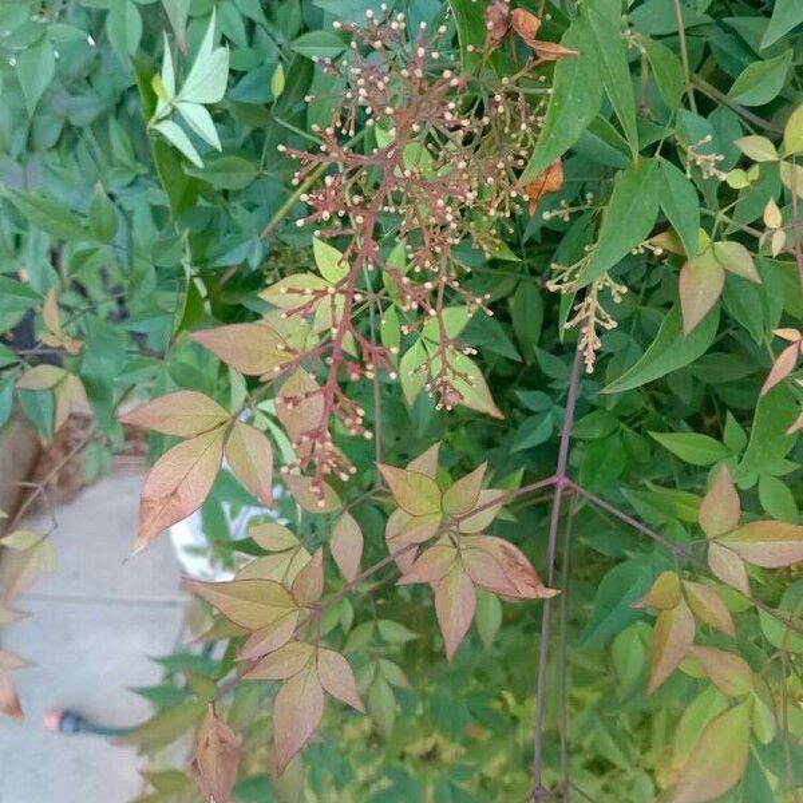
Input: Do you think the pointed leaflet at (568, 101) or the spot at pixel (102, 374) is closer to the camera?
Output: The pointed leaflet at (568, 101).
Input: Compute the depth difference, the spot at pixel (102, 336) minus the spot at pixel (403, 11). I need it in cm.
Output: Roughly 14.6 centimetres.
Input: Say the depth of the plant stem at (552, 569). I need it in cm.
Output: Roughly 65.9 centimetres.
Input: Can you tell how far the orange-tinted leaf at (178, 483) is from the camera (cm)?
Output: Roughly 56.8 centimetres.
Input: What's the camera depth reading for the spot at pixel (450, 511) (cm)?
Output: Roughly 61.0 centimetres.
Input: Measure the pointed leaflet at (568, 101) to the orange-tinted leaf at (178, 483), straight line. I need it in cm.
Output: Roughly 21.6 centimetres.
